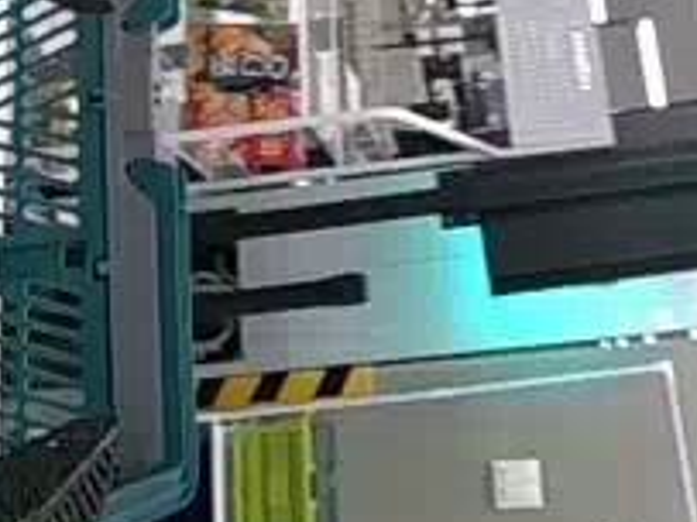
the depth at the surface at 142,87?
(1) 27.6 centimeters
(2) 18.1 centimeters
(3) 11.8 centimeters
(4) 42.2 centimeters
(4) 42.2 centimeters
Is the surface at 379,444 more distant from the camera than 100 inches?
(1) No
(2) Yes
(1) No
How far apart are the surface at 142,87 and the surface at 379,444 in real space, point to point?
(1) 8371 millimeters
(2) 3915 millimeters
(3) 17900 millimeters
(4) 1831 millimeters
(4) 1831 millimeters
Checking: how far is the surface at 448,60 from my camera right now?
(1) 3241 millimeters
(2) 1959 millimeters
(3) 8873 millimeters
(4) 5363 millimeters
(3) 8873 millimeters
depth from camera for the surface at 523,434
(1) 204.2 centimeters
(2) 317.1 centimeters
(1) 204.2 centimeters
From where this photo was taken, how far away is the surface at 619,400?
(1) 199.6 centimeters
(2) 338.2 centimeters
(1) 199.6 centimeters
